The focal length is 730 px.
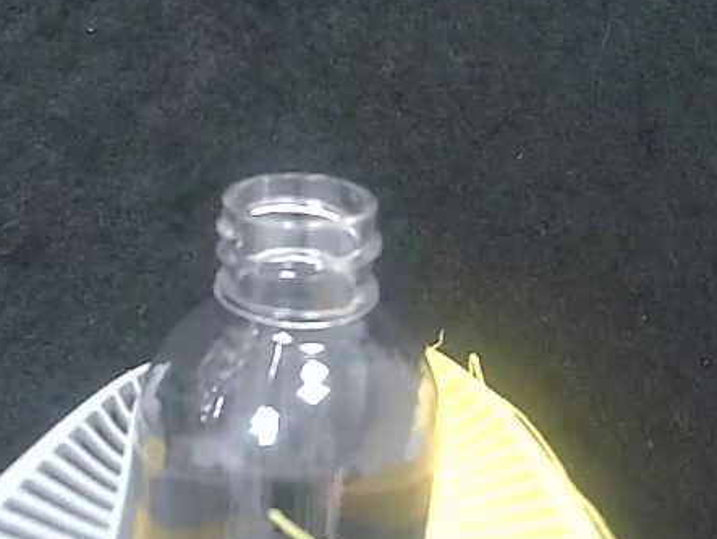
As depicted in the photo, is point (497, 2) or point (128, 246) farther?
point (497, 2)

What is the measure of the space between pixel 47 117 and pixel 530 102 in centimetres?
14.4

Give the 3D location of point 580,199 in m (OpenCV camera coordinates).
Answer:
(0.067, -0.021, 0.234)

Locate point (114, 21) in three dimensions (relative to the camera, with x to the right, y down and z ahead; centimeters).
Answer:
(-6.6, -6.7, 19.6)

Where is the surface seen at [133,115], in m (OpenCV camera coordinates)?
(-0.060, -0.041, 0.191)

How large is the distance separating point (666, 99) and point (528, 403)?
0.388 feet

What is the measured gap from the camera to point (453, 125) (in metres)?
0.225

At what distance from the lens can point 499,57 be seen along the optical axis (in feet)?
0.779

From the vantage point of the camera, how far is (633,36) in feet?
0.851

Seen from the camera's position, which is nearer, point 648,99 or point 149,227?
point 149,227

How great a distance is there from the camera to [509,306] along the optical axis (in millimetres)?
215

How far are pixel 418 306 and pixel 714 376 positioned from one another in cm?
9.6

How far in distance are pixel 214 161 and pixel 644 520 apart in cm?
15.3

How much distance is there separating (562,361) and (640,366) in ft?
0.085

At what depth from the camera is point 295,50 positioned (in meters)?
0.213

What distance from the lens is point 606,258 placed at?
0.758 ft

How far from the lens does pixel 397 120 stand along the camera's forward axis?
218 mm

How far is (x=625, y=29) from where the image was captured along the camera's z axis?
259 mm

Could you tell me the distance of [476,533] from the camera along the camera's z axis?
3.76 inches

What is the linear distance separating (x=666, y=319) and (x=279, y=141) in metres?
0.128
